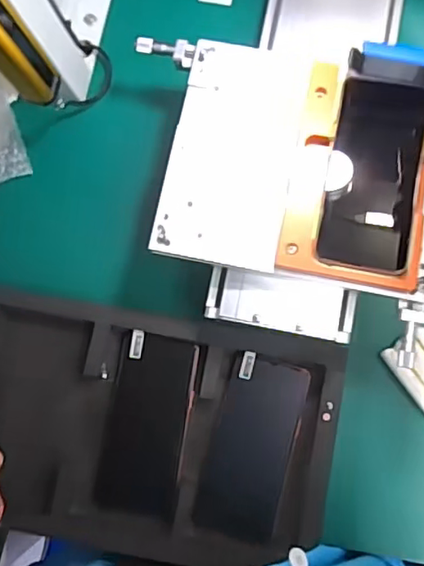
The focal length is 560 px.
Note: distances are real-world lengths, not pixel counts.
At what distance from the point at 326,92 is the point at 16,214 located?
0.350 m

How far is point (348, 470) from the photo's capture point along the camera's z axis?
572 millimetres

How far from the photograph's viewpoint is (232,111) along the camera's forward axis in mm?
485

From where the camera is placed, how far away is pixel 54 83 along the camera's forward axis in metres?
0.486

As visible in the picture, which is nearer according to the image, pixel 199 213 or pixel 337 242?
pixel 199 213

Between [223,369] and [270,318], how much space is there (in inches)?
3.66

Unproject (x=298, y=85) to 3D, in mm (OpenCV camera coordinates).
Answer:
(75, -172, 473)

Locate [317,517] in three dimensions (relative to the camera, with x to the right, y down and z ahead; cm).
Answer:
(9.8, 21.5, 52.9)

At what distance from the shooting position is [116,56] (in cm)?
61.0

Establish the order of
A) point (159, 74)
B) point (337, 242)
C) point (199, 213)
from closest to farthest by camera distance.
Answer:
point (199, 213), point (159, 74), point (337, 242)

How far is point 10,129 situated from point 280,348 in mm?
364

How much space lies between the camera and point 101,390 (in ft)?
1.907

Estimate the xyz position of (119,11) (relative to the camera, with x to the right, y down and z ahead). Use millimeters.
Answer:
(-104, -303, 615)

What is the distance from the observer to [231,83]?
486mm

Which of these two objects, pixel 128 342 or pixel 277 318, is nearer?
pixel 277 318

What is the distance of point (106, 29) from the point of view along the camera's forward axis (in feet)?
2.022

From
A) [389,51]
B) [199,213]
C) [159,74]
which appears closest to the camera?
[389,51]

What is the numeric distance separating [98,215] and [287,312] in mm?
254

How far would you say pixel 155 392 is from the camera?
0.562m

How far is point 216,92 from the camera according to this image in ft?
1.599

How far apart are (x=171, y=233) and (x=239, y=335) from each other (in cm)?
13.7

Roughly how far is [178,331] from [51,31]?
30.4 centimetres

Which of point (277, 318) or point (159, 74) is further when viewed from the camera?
point (159, 74)
